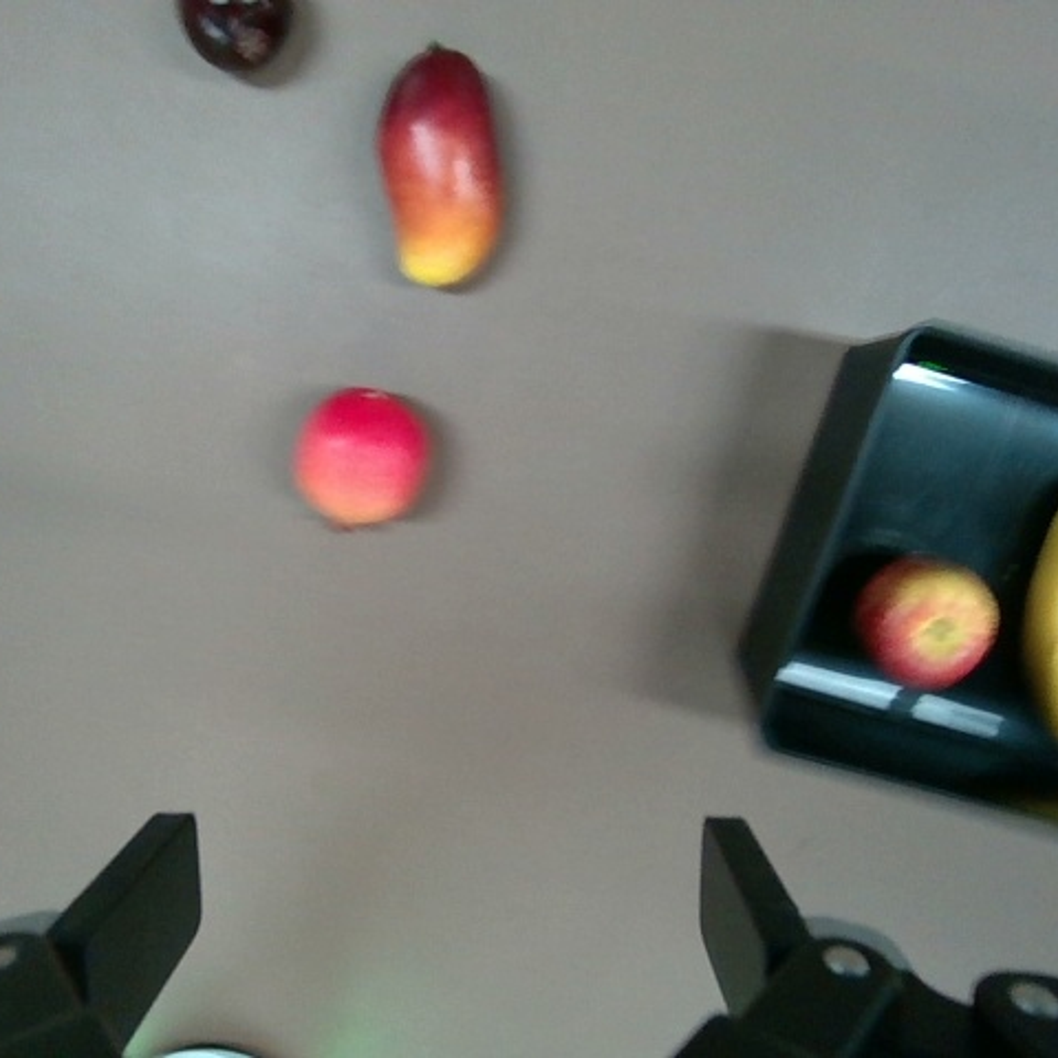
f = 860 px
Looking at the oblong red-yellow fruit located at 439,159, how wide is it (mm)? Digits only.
63

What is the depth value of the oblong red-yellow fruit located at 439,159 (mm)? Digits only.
445

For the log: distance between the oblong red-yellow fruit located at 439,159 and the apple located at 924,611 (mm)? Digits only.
365

